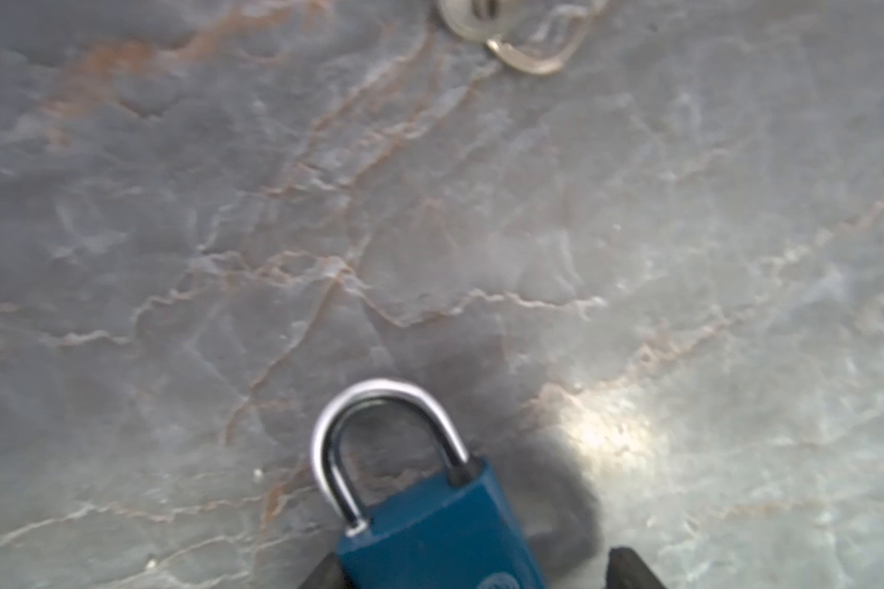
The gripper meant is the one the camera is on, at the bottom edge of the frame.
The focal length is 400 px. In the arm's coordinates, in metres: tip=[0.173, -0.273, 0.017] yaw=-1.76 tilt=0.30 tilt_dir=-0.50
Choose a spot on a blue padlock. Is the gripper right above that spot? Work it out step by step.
Blue padlock: at (445, 584)
Where the gripper would land: (470, 579)
Gap right in the image ≈ -0.006 m
Gap up in the image ≈ 0.007 m
Image right, in the arm's axes = (cos(yaw), sin(yaw)) = (cos(-1.76), sin(-1.76)) = (-0.188, -0.982)
Image up, in the arm's axes = (-sin(yaw), cos(yaw)) = (0.982, -0.188)
Move = gap right * image right + gap up * image up = -0.006 * (-0.188, -0.982) + 0.007 * (0.982, -0.188) = (0.008, 0.005) m
Target = tip + move = (0.173, -0.273) + (0.008, 0.005) = (0.181, -0.268) m
Length of the move = sqrt(0.008^2 + 0.005^2) = 0.009 m
Lined up (within 0.02 m)? 0.009 < 0.02, so yes
